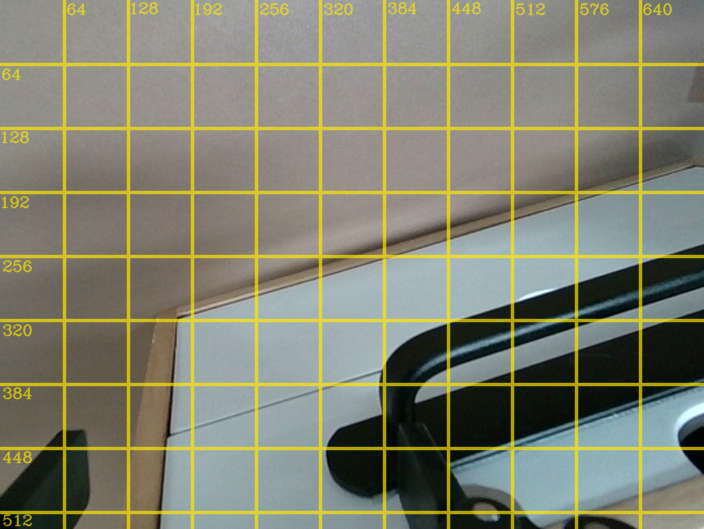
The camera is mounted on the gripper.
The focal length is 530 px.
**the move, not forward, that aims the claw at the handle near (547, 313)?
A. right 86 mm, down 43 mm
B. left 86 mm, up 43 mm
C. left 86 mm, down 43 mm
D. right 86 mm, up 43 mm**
D. right 86 mm, up 43 mm

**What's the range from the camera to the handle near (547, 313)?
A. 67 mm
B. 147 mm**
B. 147 mm

